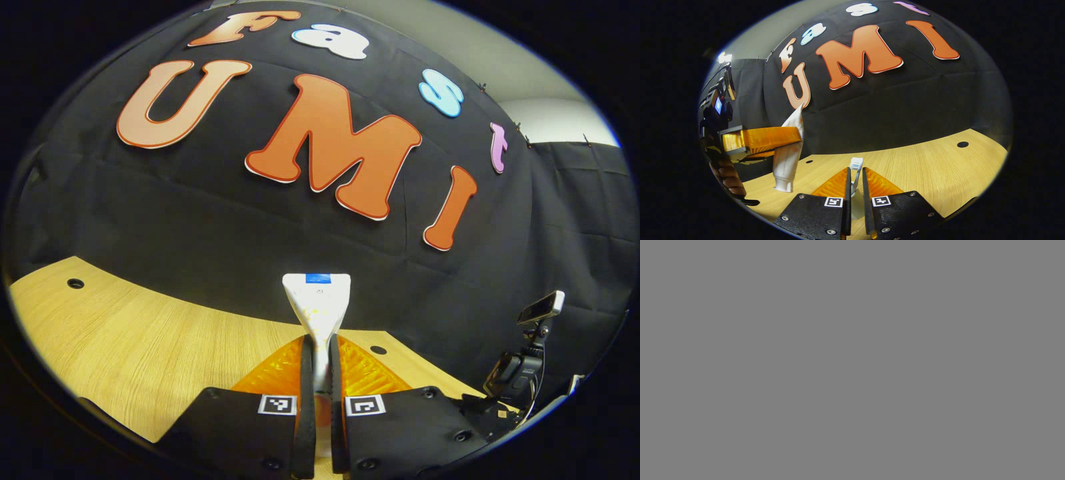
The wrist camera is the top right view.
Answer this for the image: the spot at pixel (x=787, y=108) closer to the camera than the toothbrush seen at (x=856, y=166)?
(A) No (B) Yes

A

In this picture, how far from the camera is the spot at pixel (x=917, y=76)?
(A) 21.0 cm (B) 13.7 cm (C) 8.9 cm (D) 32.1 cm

D

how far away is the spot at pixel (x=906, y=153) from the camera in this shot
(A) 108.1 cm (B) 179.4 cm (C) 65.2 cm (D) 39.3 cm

D

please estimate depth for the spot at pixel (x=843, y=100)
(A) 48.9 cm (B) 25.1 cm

A

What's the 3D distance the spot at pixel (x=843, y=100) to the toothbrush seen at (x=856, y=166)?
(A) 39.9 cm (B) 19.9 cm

A

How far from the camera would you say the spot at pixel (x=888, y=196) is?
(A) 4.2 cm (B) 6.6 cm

B

